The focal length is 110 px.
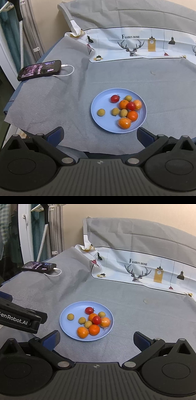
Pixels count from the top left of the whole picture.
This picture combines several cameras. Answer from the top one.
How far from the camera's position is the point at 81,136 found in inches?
11.96

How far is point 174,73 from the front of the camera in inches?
20.67

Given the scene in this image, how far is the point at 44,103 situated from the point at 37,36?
0.90 meters

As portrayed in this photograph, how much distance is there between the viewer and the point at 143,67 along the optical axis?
58.1 centimetres

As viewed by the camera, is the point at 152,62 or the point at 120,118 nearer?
the point at 120,118

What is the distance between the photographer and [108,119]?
37.7 cm

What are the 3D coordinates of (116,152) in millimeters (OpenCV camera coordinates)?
(56, 163, 303)

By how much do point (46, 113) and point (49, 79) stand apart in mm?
116

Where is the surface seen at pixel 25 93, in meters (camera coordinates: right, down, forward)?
(-0.204, -0.015, 0.270)

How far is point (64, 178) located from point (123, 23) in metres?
0.79

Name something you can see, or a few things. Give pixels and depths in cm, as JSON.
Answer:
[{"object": "blue plate", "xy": [98, 120], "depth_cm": 37.0}]

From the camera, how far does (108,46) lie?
0.69 m

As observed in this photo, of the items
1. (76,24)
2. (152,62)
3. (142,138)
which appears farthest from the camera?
(152,62)

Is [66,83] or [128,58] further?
[128,58]

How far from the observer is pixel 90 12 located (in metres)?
0.57

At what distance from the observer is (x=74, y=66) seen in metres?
0.44

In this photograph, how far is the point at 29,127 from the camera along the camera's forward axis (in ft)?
0.72

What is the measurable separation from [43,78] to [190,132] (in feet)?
1.80
